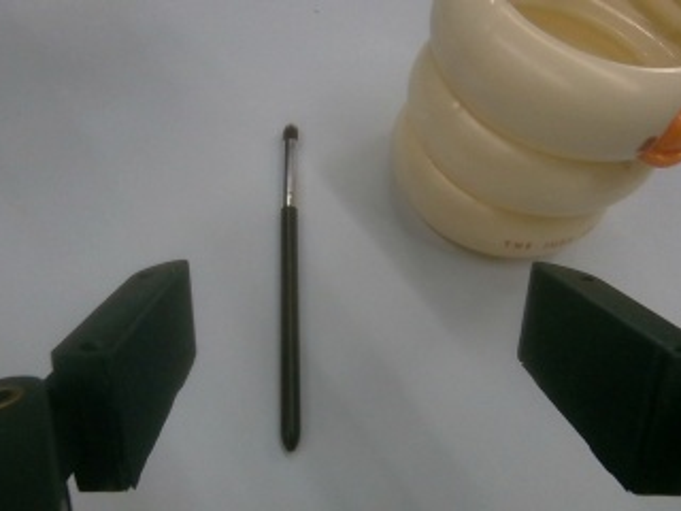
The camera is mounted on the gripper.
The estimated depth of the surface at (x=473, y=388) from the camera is 18.8 cm.
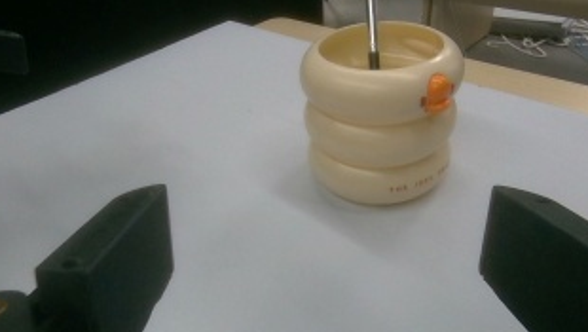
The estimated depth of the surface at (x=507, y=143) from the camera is 33.3 cm.
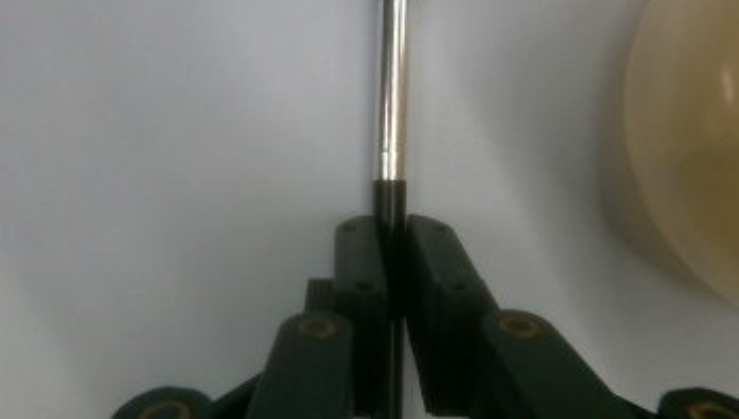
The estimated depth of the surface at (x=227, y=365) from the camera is 11.1 cm.
